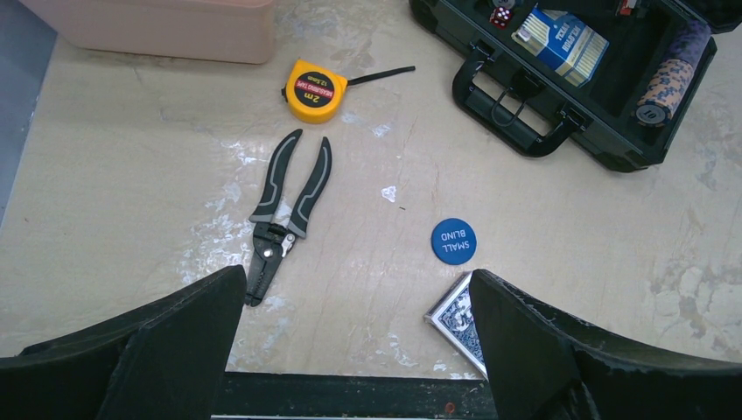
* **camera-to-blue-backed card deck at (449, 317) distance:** 362 mm.
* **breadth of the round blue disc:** 48 mm.
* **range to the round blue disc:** 395 mm.
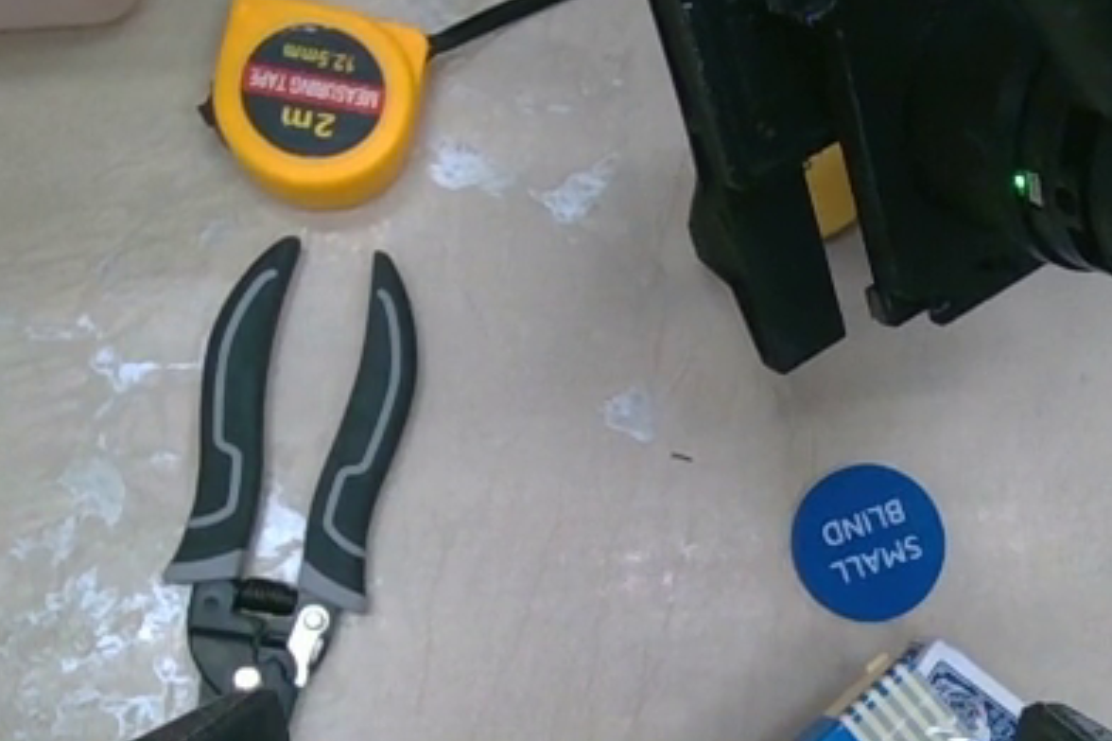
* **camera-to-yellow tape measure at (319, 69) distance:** 351 mm.
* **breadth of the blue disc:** 49 mm.
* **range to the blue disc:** 383 mm.
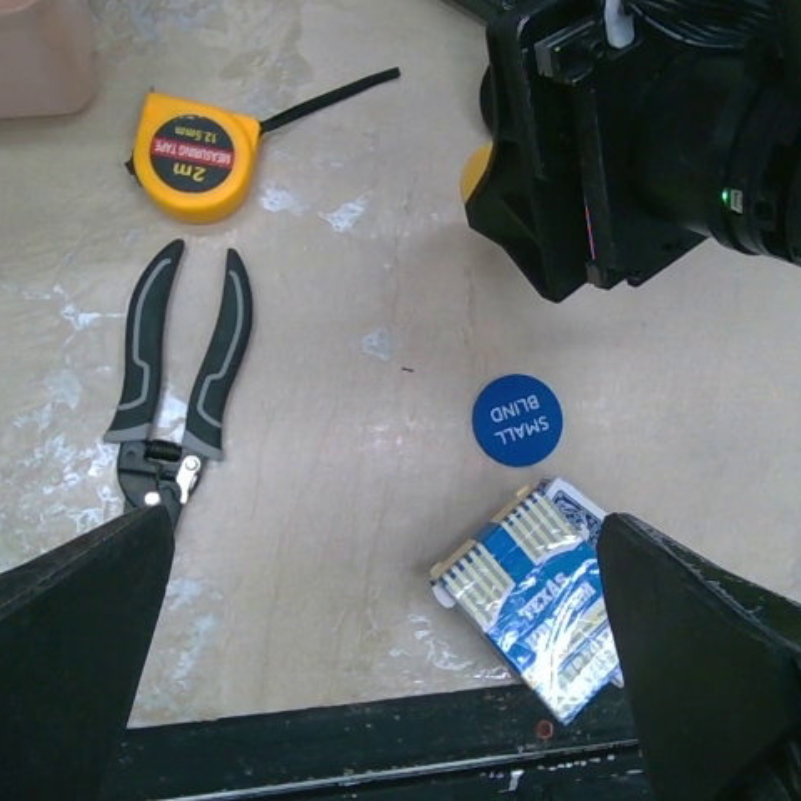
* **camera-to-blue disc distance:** 383 mm.
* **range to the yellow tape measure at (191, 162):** 350 mm.
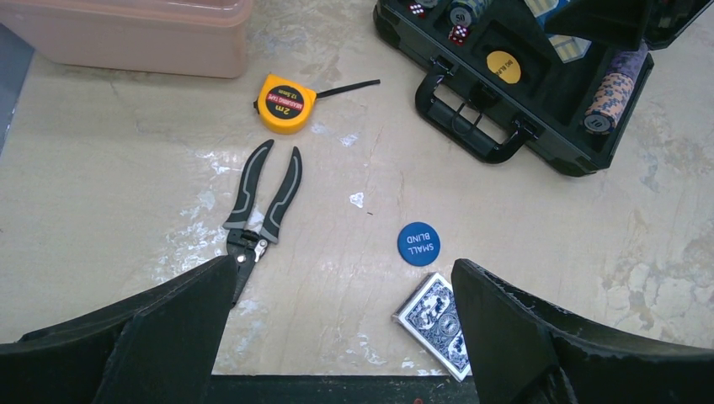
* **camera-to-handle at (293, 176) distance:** 380 mm.
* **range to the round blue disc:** 402 mm.
